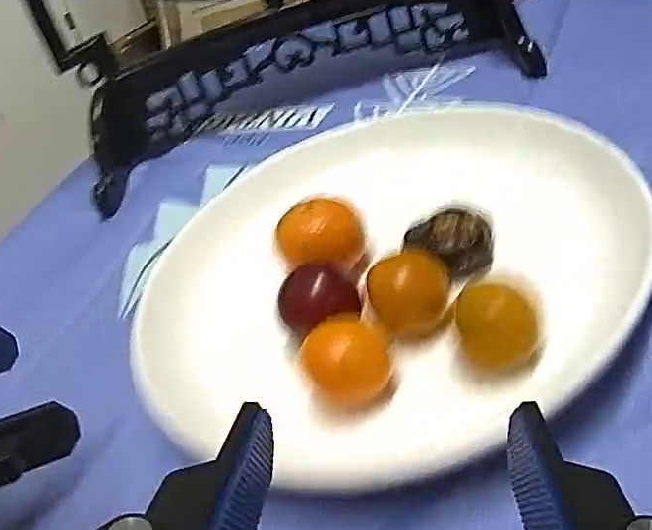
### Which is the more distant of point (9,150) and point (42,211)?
Point (9,150) sits farther back.

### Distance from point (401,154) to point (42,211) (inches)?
Approximately 15.1 in.

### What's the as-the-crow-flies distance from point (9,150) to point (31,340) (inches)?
~43.3 in

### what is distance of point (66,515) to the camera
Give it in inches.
About 10.3 in.

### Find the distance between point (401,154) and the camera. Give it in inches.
14.6 in from the camera.

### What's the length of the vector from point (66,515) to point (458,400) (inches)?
Somewhere around 7.7 in.

